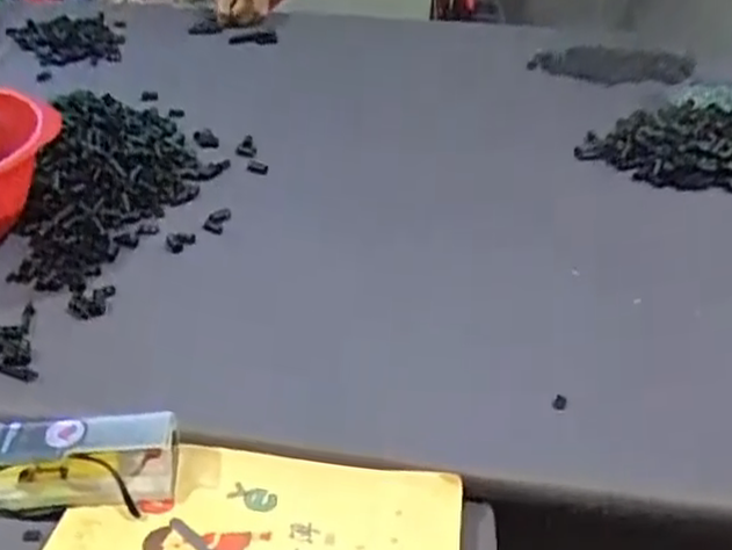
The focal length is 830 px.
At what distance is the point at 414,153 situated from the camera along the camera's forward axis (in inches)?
48.07

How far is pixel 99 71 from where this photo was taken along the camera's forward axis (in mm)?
1061

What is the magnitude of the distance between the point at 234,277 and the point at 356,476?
295mm

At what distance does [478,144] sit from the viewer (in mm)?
1132

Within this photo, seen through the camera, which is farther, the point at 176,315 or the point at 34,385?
the point at 176,315

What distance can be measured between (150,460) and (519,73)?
2.553 ft

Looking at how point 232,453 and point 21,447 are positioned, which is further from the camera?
point 232,453

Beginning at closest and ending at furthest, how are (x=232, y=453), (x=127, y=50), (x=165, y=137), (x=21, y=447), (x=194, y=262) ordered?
(x=21, y=447)
(x=232, y=453)
(x=194, y=262)
(x=165, y=137)
(x=127, y=50)

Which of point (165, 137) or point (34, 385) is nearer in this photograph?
point (34, 385)

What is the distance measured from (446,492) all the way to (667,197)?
1.531 ft

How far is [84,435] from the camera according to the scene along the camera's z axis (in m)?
0.436

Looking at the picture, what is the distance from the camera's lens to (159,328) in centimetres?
73.4

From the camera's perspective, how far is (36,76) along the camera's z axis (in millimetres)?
1014

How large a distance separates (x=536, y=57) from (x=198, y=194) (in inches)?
21.34

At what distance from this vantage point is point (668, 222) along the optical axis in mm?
812

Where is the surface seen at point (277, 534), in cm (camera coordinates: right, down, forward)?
(-4.6, 13.5, 42.4)

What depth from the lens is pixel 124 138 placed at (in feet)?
2.526

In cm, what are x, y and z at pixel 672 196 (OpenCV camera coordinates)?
(27.7, -7.0, 81.1)

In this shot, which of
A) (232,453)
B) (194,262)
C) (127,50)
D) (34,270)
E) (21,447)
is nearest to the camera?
(21,447)

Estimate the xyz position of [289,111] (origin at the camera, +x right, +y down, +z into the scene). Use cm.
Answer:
(-11.0, -22.7, 118.1)

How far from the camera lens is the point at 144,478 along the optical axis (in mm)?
442

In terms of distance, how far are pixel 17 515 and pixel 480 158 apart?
842mm

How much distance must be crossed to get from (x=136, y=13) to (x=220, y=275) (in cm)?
64.9
